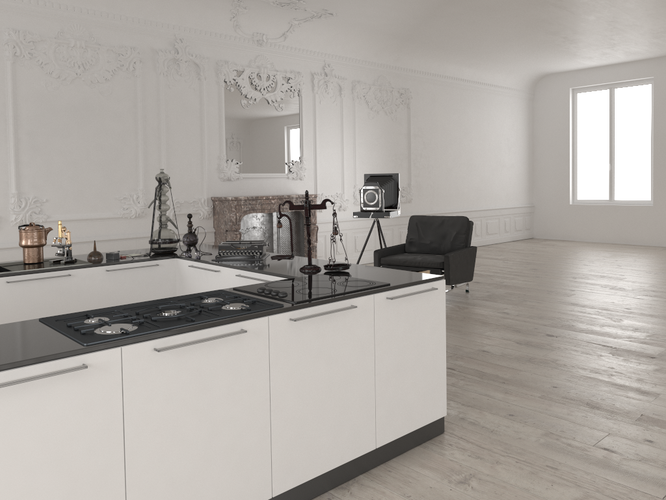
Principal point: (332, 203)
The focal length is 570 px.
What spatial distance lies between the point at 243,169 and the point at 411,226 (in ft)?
8.27

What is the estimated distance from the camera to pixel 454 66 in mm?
11358

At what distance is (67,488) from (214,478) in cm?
56

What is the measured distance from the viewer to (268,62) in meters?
8.42

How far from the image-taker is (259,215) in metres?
8.51

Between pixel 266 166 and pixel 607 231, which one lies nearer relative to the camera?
pixel 266 166

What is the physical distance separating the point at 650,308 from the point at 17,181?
696 centimetres

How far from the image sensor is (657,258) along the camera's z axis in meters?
10.0

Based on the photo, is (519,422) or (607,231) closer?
(519,422)

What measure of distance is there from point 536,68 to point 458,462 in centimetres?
1116

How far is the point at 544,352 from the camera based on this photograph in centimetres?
469

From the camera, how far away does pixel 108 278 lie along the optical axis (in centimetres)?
397

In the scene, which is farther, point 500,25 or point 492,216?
point 492,216

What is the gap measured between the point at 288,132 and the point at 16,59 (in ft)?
12.3

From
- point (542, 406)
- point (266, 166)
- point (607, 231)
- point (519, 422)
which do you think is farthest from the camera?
point (607, 231)

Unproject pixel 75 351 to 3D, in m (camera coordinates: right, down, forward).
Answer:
(-0.84, 0.48, 1.87)

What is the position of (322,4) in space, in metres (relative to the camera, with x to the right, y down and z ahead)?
(-0.15, -2.70, 7.80)

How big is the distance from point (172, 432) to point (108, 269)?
2.14 meters

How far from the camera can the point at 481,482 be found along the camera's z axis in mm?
2691

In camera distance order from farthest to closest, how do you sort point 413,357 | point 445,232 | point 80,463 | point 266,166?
point 266,166 → point 445,232 → point 413,357 → point 80,463

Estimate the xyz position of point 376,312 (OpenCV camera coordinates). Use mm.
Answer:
(212, 529, 2816)

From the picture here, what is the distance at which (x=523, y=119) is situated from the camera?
13.4 m

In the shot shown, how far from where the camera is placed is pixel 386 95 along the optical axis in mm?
10183
